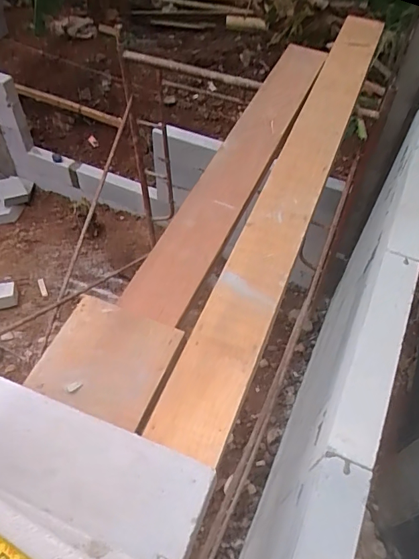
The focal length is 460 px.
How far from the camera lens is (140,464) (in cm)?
91.7

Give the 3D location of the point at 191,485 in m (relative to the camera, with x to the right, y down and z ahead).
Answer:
(-0.035, 0.403, 0.898)

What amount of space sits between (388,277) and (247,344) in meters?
0.517

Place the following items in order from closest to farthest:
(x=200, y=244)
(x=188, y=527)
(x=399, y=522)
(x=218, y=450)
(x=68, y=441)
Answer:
(x=188, y=527) < (x=68, y=441) < (x=218, y=450) < (x=200, y=244) < (x=399, y=522)

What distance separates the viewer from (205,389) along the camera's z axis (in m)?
1.151

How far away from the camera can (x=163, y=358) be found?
3.951ft

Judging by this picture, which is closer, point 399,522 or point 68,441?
point 68,441

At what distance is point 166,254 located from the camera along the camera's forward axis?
4.751 feet

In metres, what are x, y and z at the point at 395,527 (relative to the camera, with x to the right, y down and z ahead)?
(1.005, 1.340, 2.485)

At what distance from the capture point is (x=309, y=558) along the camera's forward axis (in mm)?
900

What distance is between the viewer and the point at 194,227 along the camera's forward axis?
4.883 ft

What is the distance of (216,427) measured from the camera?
1.082 meters

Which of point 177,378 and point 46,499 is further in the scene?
point 177,378

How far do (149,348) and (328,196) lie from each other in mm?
1846

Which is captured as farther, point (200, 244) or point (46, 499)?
point (200, 244)

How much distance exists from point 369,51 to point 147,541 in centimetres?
236.2

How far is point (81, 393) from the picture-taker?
114.7 cm

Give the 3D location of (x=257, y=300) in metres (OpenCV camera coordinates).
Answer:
(0.135, 0.059, 1.284)

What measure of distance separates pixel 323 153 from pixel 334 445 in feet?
3.600

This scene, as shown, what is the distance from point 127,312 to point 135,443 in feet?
1.370

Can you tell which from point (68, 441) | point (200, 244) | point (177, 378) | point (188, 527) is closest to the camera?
point (188, 527)

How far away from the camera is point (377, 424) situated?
106.0cm

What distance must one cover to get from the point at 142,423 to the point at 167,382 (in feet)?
0.394
